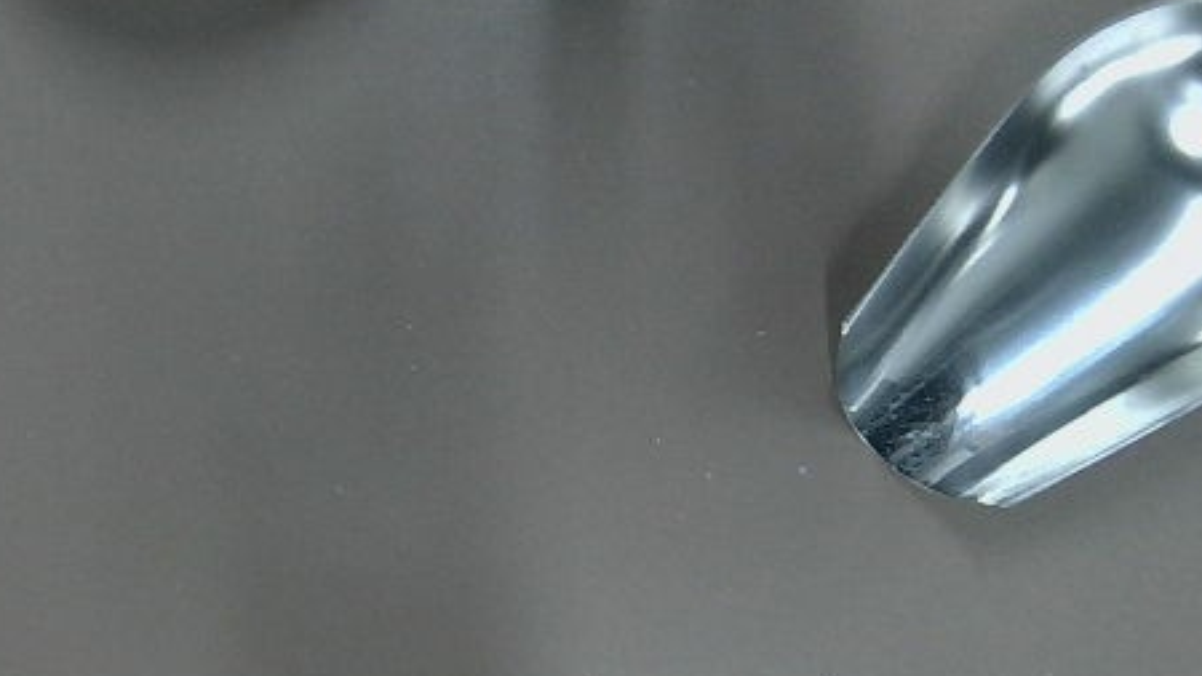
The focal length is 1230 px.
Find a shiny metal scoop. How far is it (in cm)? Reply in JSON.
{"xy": [1125, 255], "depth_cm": 32.9}
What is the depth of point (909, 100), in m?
0.359
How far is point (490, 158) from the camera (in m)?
0.373
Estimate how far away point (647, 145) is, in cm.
36.7
